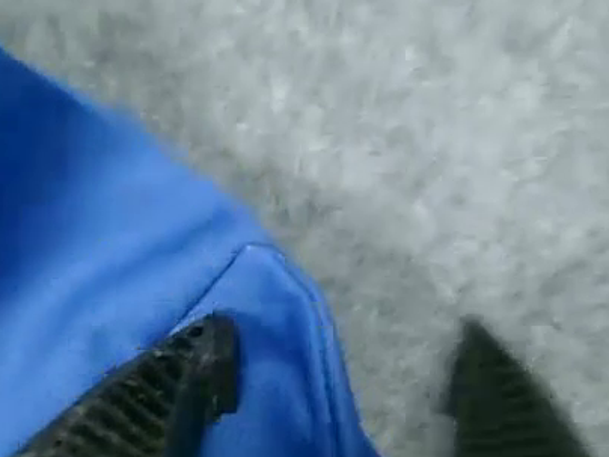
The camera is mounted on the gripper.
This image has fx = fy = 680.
Operator: How distant is the spot at pixel <290, 64> from the spot at pixel <415, 220>? Use mm.
Robot: 41
Operator: Can you tell how far the spot at pixel <440, 35> is from the camera? Use mm.
Robot: 138
Operator: How far does the spot at pixel <415, 220> lie from the point of view of this shot? Use mm.
Robot: 142
Operator: does the camera sit more than 70 millimetres from the spot at pixel <140, 0>
Robot: yes
Operator: Distance of the spot at pixel <181, 18> relative to the spot at pixel <269, 169>? Use mm.
Robot: 34
Operator: Need depth of the spot at pixel <181, 18> from the camera. Use mm.
Robot: 136
Operator: In this picture, how far from the camera is the spot at pixel <397, 11>? Use mm.
Robot: 137
